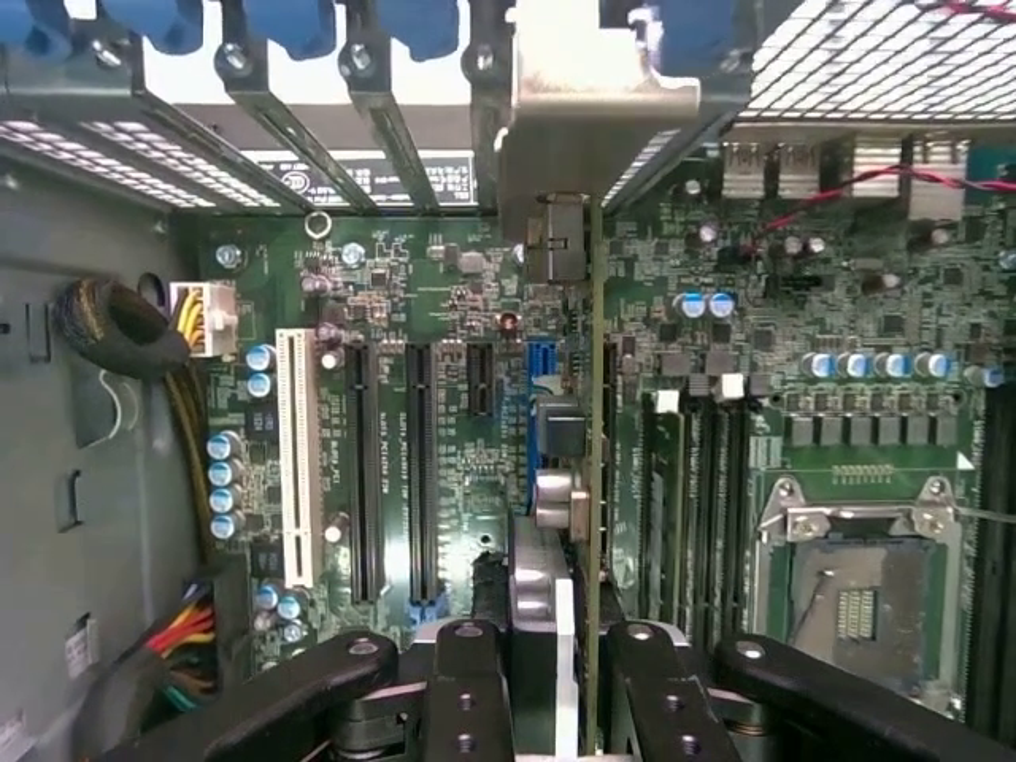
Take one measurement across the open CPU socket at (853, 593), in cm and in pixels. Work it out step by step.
Physical size ≈ 7.6 cm
Edge pixels: (756, 593), (959, 593)
Apparent size = 959 − 756 = 203 px
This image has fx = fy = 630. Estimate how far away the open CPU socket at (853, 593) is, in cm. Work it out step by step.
Depth = focal length × physical size / apparent size = 630 × 7.6 / 203 = 23.6 cm
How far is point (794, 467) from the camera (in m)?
0.222
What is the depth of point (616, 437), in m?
0.218
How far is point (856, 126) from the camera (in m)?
0.178
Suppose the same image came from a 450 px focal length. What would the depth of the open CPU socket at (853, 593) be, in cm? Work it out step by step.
Depth = focal length × physical size / apparent size = 450 × 7.6 / 203 = 16.8 cm
